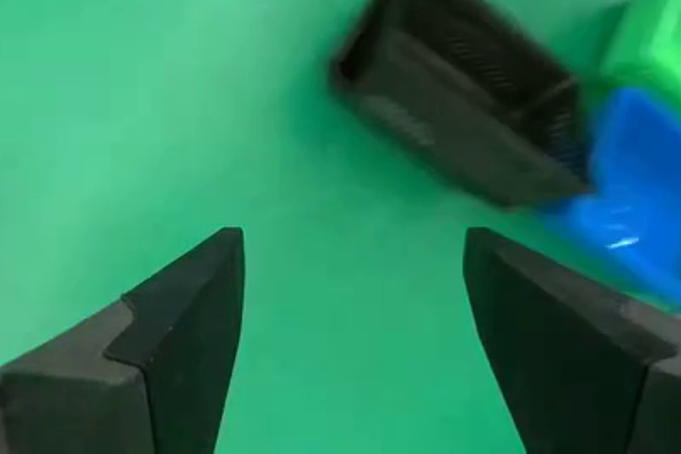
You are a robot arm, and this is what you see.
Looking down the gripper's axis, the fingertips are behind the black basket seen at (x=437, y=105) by 20.8 cm.
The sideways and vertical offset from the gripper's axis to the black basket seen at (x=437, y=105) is 6.5 cm to the right and 2.6 cm down.
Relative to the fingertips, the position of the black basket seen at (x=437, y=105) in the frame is higher.
